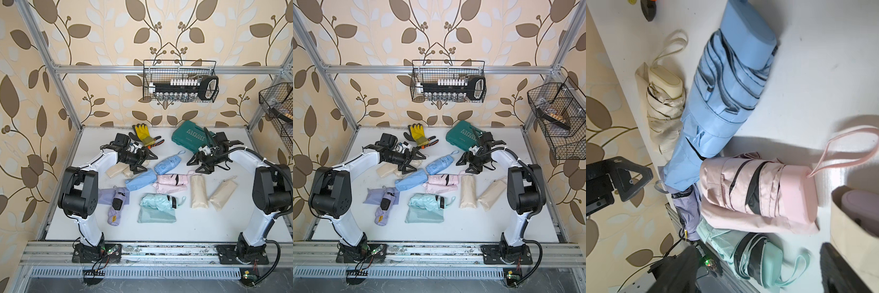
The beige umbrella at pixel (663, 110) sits 259 mm from the gripper's fingertips.
